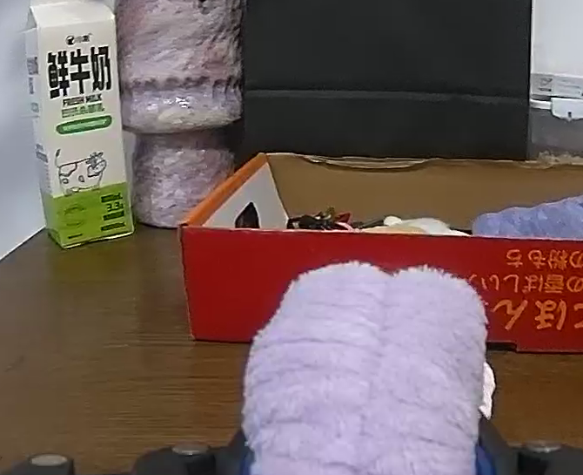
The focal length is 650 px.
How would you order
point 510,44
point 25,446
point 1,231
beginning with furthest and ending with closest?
point 1,231
point 510,44
point 25,446

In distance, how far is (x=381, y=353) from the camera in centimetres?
12.0

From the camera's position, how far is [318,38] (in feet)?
1.800

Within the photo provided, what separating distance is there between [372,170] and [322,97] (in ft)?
0.257

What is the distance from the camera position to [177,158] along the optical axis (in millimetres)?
590

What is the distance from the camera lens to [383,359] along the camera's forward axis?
0.119 metres

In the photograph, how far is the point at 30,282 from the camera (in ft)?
1.591

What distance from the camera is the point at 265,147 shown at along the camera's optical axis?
0.578 meters

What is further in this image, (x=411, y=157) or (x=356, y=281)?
(x=411, y=157)

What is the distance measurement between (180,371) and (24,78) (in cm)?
50.0

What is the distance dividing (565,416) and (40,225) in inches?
25.20

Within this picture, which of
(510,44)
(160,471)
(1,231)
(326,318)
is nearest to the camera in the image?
(160,471)

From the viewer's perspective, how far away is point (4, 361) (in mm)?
361

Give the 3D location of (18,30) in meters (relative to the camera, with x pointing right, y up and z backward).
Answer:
(-0.320, 0.238, -0.681)

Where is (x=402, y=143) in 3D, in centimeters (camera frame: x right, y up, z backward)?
(9.7, 8.3, -56.4)

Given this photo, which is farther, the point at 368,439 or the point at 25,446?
the point at 25,446

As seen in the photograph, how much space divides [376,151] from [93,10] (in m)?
0.284

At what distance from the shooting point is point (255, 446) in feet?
0.369

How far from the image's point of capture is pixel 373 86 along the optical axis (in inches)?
21.83

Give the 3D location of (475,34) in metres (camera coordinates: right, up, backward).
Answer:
(0.156, 0.177, -0.528)

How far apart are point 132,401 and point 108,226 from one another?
0.288 metres

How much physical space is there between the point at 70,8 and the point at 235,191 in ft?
0.790

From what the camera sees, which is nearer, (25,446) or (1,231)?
(25,446)
